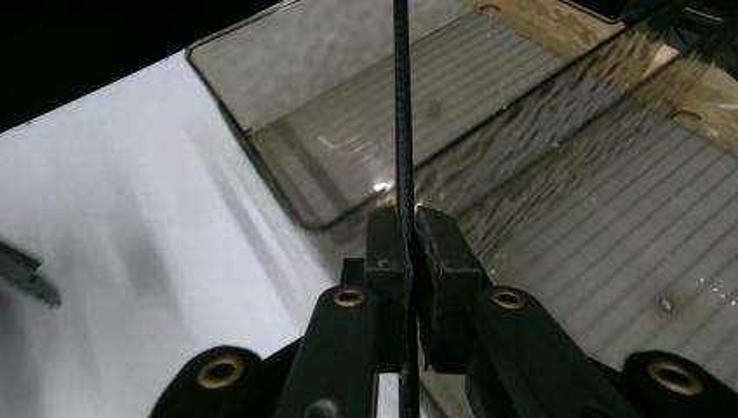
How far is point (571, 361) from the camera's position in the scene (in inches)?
2.12

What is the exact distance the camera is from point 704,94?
0.233 m

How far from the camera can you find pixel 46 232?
0.263 meters

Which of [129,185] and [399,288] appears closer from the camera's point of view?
[399,288]

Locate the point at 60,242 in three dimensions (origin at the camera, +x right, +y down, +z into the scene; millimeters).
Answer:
(-211, 23, 257)

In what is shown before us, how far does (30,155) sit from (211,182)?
0.553 feet

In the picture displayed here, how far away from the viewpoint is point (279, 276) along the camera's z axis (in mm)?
223

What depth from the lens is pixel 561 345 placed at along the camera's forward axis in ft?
0.188

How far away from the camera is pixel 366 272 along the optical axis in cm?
7.4

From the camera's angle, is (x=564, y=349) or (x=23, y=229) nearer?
(x=564, y=349)

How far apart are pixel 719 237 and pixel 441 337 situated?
0.217 meters

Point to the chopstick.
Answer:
(401, 105)

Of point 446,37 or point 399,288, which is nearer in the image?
point 399,288

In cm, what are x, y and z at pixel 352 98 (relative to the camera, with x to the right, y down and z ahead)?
(-1.2, -8.5, 29.2)

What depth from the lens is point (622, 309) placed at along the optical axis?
18.9 cm

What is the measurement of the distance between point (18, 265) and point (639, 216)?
312mm

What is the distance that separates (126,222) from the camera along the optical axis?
10.20 inches

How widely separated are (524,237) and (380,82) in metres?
0.162
